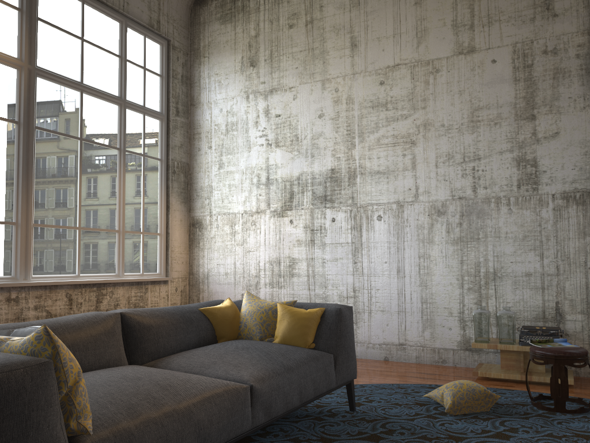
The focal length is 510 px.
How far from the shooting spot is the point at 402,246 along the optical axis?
6009mm

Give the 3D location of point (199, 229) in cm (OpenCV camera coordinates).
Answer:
(-139, -13, 740)

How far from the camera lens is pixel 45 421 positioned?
1.64m

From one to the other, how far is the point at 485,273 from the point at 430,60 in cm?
254

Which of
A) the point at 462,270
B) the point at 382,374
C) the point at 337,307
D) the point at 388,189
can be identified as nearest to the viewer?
the point at 337,307

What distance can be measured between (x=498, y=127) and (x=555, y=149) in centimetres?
63

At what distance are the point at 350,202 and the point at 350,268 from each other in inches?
32.3

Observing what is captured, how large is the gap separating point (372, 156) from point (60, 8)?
395 cm

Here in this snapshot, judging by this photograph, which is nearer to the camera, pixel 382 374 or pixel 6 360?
pixel 6 360

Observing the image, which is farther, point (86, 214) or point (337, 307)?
point (86, 214)

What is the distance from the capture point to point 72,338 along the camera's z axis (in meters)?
2.76

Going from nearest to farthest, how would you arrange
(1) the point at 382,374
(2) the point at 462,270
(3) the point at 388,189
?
1. (1) the point at 382,374
2. (2) the point at 462,270
3. (3) the point at 388,189

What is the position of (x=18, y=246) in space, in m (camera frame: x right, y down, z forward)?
(-2.81, 0.08, 5.19)

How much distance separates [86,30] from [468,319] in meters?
5.53

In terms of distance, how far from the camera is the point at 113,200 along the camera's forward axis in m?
6.35

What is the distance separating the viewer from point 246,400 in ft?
8.65

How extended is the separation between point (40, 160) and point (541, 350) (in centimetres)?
516

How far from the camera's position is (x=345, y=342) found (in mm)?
3733

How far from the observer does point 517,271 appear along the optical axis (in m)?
5.42

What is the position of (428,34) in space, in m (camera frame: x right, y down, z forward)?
(1.57, -2.38, 5.98)

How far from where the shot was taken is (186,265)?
24.4 ft

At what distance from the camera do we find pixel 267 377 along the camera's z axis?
114 inches

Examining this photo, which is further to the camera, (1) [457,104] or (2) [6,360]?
(1) [457,104]
